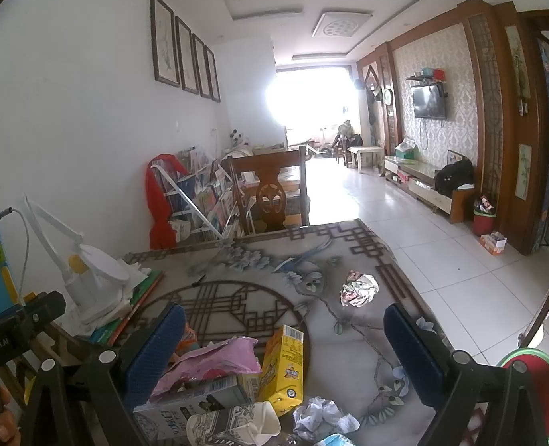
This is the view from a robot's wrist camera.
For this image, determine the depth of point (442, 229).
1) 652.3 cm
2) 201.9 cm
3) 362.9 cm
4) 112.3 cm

2)

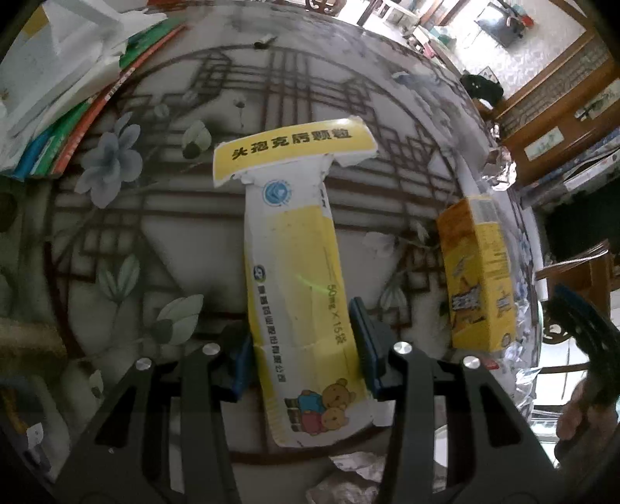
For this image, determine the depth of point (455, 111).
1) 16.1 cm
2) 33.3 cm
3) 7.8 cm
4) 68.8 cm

2)

